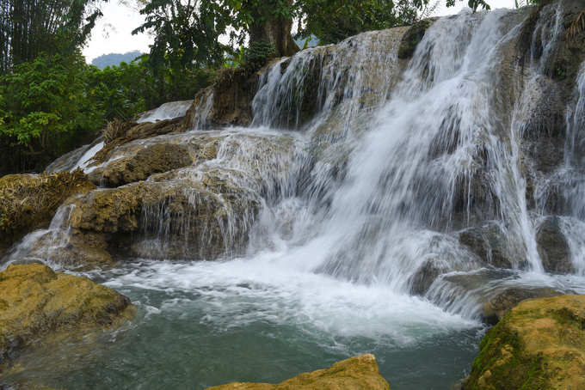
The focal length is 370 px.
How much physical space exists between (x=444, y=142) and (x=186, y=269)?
4.61 meters

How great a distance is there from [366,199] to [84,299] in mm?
4420

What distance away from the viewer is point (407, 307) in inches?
169

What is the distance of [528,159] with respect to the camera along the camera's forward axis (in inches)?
236

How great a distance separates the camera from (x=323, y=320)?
392 centimetres

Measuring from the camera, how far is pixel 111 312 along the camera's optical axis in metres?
3.64

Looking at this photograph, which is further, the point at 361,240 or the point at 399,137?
the point at 399,137

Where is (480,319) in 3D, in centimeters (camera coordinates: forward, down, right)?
(379, 127, 190)

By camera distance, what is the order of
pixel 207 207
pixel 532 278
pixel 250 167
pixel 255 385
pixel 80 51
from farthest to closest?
1. pixel 80 51
2. pixel 250 167
3. pixel 207 207
4. pixel 532 278
5. pixel 255 385

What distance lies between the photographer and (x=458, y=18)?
921 centimetres

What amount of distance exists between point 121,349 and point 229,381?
1068mm

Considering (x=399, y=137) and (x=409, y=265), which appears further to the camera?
(x=399, y=137)

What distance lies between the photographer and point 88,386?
8.70 feet

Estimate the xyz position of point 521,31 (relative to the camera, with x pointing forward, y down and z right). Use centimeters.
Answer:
(748, -327, 458)

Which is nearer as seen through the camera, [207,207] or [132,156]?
[207,207]

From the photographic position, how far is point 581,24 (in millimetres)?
6094

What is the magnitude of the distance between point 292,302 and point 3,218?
16.5ft

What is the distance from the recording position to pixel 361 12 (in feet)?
47.0

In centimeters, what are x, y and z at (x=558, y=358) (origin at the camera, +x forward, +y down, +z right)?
(188, 82, 133)

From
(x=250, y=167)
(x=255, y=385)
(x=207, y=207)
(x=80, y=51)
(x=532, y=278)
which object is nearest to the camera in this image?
(x=255, y=385)

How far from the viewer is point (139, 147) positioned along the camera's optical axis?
344 inches

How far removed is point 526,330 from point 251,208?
5.16m

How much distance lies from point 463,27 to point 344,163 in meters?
4.87
